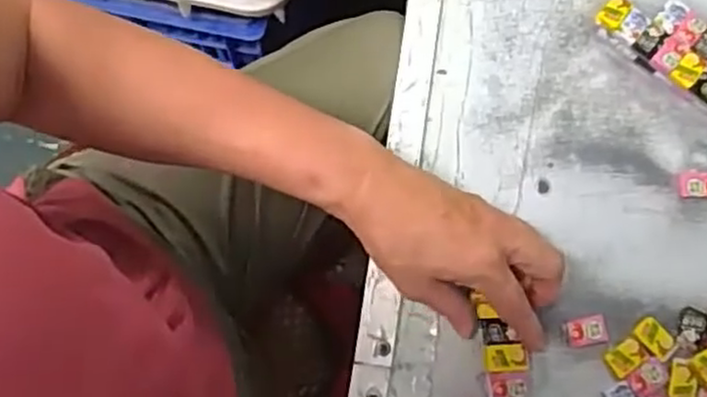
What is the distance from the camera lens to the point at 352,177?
418 mm

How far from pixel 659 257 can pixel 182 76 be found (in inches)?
13.30

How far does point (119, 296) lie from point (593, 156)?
0.338 m

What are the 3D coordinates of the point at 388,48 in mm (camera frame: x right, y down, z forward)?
(30, -126, 592)

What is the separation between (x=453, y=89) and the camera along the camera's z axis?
1.729ft

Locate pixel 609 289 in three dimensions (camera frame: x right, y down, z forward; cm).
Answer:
(17.5, 6.1, 49.2)

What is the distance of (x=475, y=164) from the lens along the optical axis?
513 millimetres

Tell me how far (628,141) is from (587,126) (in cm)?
3.1

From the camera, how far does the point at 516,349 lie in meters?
0.476

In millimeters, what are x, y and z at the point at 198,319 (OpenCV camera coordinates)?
(-96, 74, 460)

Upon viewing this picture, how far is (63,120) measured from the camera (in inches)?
15.97

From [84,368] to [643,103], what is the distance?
41.1cm

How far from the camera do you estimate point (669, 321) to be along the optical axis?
48.2cm

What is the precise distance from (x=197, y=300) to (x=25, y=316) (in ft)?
0.656

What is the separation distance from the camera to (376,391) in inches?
18.84

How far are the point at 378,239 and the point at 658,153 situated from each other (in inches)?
8.96

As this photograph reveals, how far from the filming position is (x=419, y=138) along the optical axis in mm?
514

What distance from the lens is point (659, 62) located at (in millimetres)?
510
